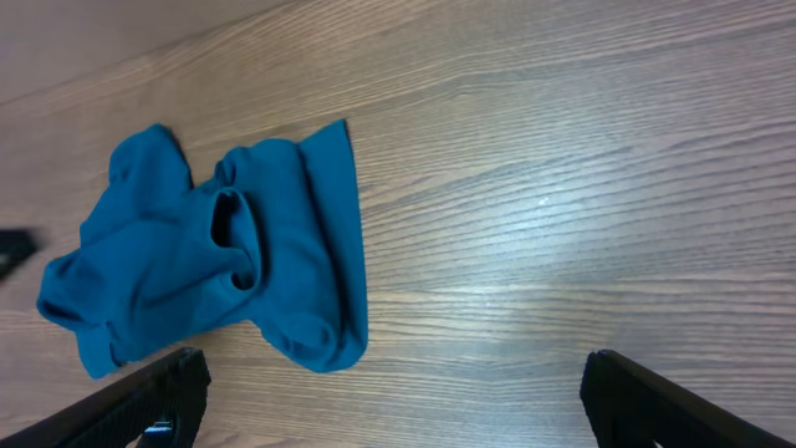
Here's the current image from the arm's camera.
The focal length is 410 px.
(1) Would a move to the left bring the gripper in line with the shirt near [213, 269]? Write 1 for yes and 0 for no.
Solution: 1
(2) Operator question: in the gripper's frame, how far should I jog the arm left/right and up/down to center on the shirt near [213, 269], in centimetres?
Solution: left: 21.7 cm, then down: 17.8 cm
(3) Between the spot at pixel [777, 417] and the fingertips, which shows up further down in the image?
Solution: the spot at pixel [777, 417]
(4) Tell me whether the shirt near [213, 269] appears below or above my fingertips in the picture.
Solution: above
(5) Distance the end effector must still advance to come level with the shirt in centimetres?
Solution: 33.8 cm
